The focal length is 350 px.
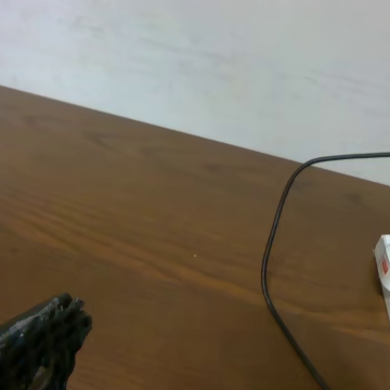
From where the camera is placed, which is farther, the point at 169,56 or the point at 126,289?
the point at 169,56

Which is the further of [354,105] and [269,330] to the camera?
[354,105]

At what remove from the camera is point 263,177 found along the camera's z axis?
1.705 ft

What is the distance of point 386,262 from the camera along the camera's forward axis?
0.322 m

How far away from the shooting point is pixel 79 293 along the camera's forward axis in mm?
312

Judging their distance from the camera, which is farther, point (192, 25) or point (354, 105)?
point (192, 25)

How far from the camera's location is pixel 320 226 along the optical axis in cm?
42.8

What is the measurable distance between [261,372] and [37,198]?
306mm

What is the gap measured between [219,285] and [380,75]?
0.382 meters

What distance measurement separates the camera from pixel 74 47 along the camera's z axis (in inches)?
24.56

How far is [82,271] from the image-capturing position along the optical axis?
33.5 centimetres

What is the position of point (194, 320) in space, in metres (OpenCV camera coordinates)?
(0.000, 0.105, 0.297)

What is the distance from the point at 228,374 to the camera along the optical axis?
25.9cm

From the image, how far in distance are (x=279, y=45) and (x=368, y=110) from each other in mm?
165

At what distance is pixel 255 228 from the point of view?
0.414m

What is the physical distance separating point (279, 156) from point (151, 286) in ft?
1.146

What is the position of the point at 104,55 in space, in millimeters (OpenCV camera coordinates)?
(-148, -232, 611)
